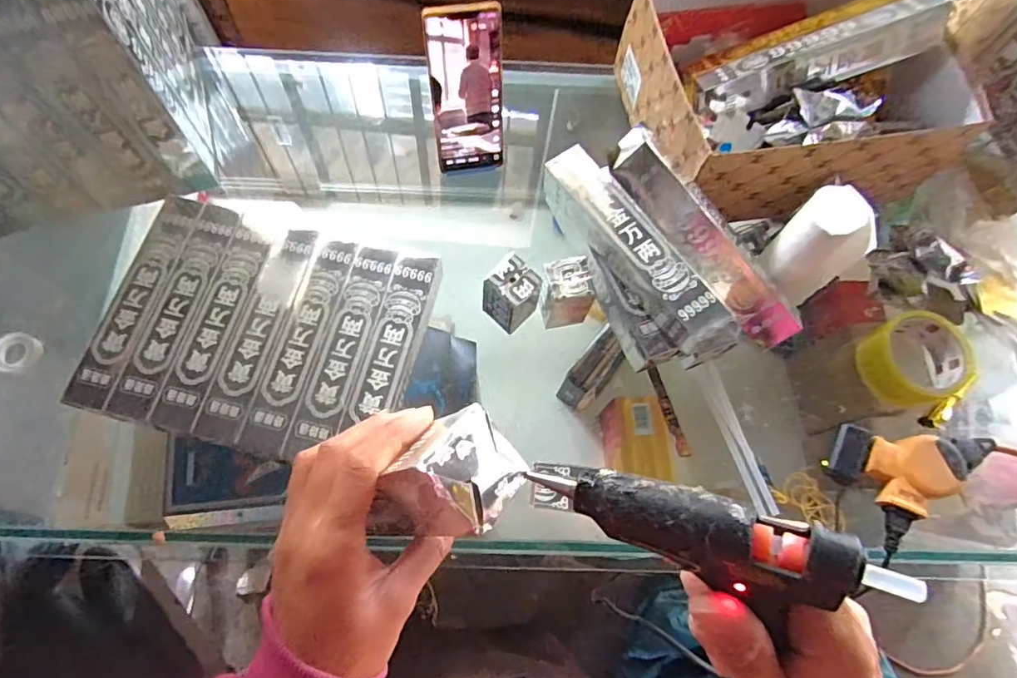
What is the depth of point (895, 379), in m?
0.51
